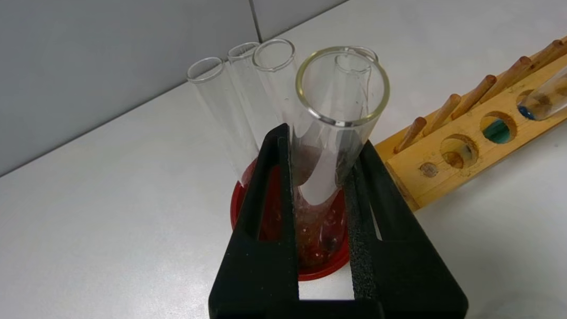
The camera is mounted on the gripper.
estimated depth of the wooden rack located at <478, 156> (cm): 20.4
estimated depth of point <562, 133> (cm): 29.2
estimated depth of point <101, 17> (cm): 24.2
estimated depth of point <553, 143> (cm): 29.0
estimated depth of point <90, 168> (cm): 32.3
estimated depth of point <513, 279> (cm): 25.9
